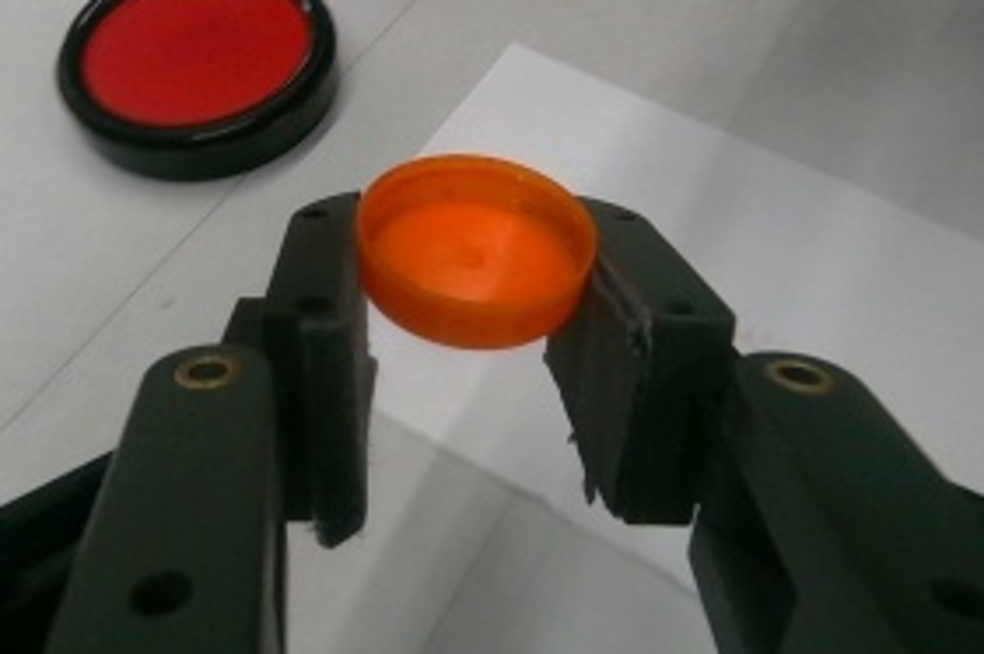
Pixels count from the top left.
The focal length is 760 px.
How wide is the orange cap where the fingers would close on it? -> About 0.9 inches
